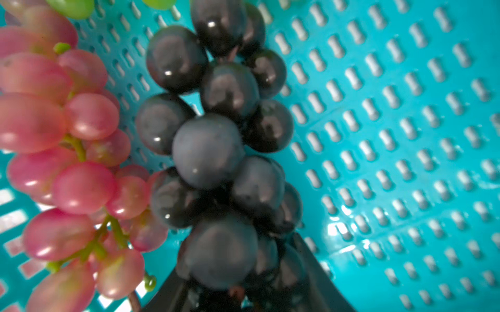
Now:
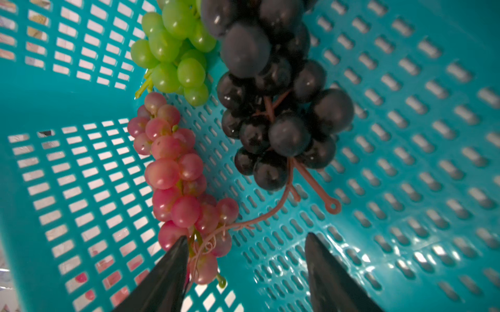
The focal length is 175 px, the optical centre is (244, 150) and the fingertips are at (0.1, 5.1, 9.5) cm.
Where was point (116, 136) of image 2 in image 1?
out of view
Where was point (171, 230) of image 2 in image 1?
[54, 223]
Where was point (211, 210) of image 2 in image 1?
[139, 186]
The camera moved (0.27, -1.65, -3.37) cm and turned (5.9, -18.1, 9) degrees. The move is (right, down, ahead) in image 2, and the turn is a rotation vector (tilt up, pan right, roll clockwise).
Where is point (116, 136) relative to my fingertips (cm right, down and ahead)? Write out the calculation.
Same point in image 1: out of view, so can't triangulate
Estimated depth ≈ 16.9 cm
Right of the camera ≈ -12.4 cm
Down from the camera ≈ -1.2 cm
From the fingertips = (right, down, depth) − fingertips = (-12.4, -1.2, 16.9) − (0.1, 5.1, 9.5) = (-12.5, -6.3, 7.4) cm
If I closed now, would that point be between the fingertips? no
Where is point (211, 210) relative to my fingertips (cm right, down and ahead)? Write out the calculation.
Same point in image 1: (139, 186)
Lens distortion: small, but non-square pixels can throw off triangulation
Estimated depth ≈ 12.5 cm
Right of the camera ≈ -2.4 cm
Down from the camera ≈ 4.0 cm
From the fingertips = (right, down, depth) − fingertips = (-2.4, 4.0, 12.5) − (0.1, 5.1, 9.5) = (-2.5, -1.1, 3.0) cm
If I closed now, would that point be between the fingertips? no
